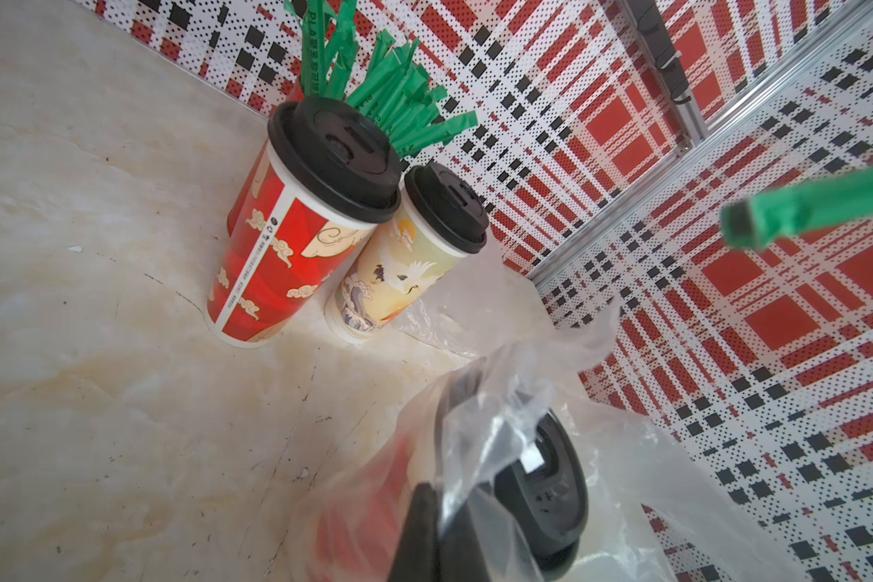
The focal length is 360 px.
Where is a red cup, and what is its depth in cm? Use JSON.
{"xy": [321, 184], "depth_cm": 19.3}
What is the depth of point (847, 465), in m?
0.509
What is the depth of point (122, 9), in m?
0.440
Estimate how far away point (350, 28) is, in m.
0.224
